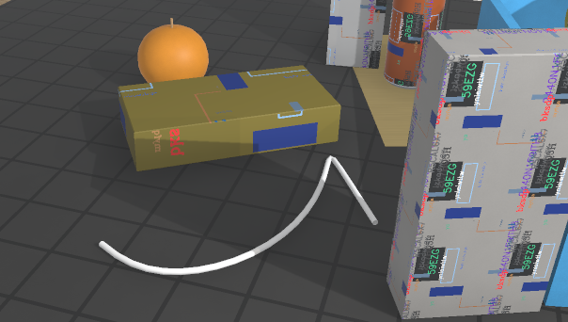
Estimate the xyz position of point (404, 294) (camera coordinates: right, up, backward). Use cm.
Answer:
(7.6, -8.4, -43.4)

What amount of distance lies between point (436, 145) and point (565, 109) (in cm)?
7.2

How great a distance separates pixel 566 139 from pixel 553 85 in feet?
0.124

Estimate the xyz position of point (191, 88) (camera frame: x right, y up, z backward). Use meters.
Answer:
(-0.088, 0.069, -0.633)

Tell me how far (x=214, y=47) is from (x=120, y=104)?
22.3 cm

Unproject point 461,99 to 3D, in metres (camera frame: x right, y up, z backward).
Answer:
(0.094, 0.033, -0.361)

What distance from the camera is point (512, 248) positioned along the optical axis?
42.2cm

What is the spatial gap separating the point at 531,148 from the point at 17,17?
28.72 inches

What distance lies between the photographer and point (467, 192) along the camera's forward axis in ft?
1.295

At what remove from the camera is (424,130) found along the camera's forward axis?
38.5cm

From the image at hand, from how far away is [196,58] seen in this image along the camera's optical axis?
0.678 m

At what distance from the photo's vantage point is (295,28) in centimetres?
88.7

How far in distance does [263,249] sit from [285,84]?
20.8cm

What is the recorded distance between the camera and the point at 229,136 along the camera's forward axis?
59.1 centimetres

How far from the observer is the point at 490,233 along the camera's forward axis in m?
0.413

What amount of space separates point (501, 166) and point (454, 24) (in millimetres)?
578

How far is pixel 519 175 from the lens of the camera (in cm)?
39.3

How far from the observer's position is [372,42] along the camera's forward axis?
76.6 cm
